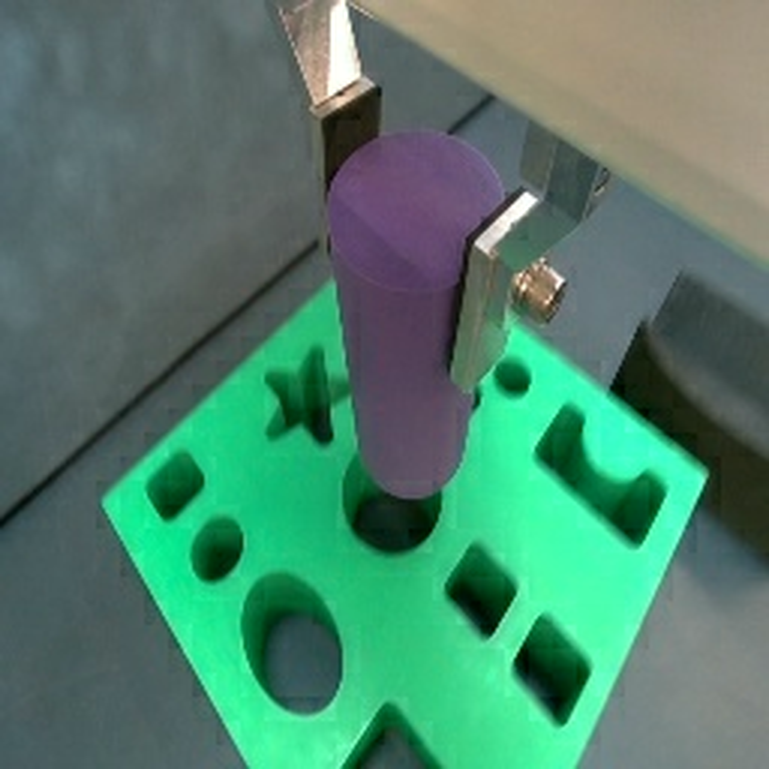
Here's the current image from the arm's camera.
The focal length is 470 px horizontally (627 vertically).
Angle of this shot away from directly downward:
38 degrees
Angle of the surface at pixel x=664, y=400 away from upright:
2 degrees
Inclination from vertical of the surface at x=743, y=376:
51 degrees
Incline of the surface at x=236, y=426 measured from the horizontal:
1 degree
